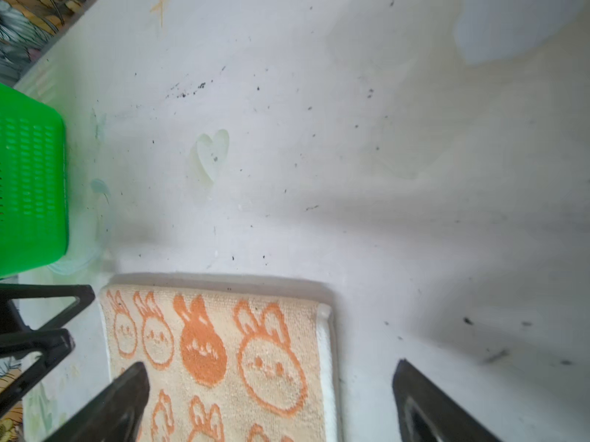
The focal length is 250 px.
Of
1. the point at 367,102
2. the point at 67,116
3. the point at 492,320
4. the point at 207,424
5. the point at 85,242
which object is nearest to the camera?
the point at 492,320

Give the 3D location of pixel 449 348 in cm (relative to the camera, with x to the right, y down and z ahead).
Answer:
(6.3, 5.0, 10.8)

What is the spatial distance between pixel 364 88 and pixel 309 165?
0.04 m

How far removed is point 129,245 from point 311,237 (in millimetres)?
201

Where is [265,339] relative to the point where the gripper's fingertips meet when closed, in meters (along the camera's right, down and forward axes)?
(-0.008, 0.013, 0.056)

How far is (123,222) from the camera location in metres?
0.24

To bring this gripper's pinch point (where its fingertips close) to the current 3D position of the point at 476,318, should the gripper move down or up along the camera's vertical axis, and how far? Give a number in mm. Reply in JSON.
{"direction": "up", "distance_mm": 19}

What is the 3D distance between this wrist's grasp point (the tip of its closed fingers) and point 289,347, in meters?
0.05

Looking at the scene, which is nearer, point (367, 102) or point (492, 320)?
point (492, 320)

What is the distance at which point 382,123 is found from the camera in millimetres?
121

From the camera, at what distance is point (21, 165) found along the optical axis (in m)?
0.26

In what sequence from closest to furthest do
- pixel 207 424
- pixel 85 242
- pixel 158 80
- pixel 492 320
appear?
pixel 492 320 < pixel 207 424 < pixel 158 80 < pixel 85 242

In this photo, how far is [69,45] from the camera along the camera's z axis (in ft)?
0.98

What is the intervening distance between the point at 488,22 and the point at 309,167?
0.08 m

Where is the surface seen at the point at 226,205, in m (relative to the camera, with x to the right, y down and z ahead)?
(-0.048, -0.009, 0.169)

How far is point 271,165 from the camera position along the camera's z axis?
15.0 cm

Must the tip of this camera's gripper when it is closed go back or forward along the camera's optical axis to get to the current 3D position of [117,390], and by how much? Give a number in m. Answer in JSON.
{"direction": "back", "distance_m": 0.022}

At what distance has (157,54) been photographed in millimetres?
206

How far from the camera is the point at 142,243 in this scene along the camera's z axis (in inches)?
8.71

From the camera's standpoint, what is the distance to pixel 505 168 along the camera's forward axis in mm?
101

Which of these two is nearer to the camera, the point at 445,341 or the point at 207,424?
the point at 445,341

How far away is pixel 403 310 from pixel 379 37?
11.7 centimetres

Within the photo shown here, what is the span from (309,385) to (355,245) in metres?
0.08

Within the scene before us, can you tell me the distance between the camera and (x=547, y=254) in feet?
0.31

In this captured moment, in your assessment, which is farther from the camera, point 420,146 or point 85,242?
point 85,242

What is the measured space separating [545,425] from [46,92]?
0.58 metres

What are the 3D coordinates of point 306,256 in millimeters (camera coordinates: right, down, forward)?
(5, 19, 140)
